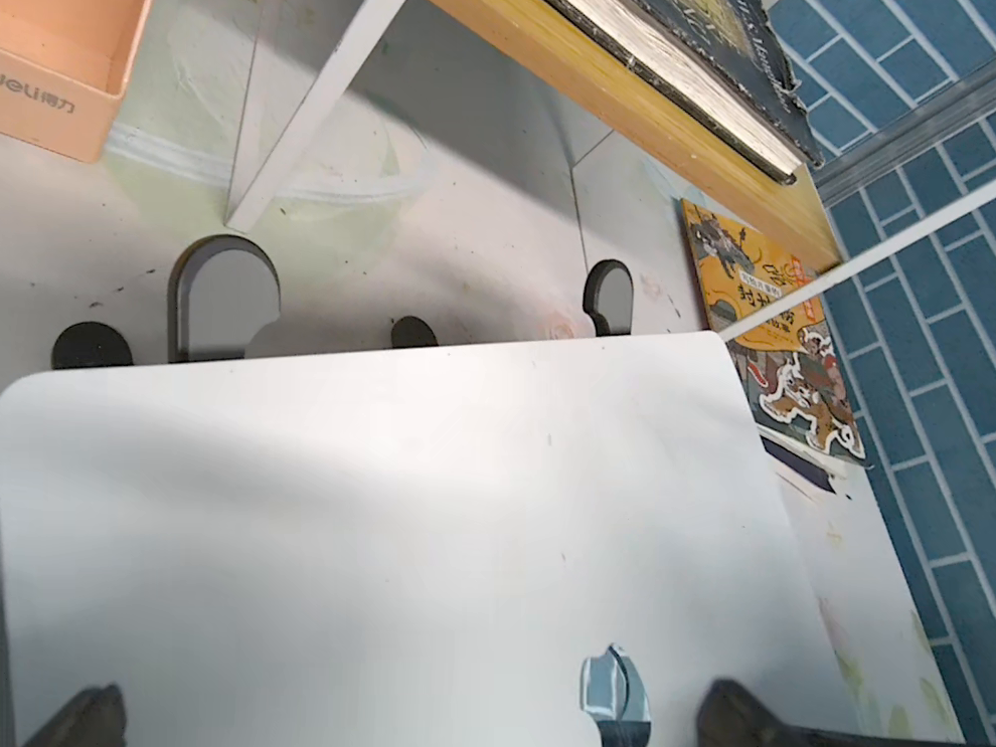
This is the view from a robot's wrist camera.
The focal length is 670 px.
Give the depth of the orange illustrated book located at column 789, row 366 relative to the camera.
The camera is 61.8 centimeters from the orange illustrated book located at column 789, row 366.

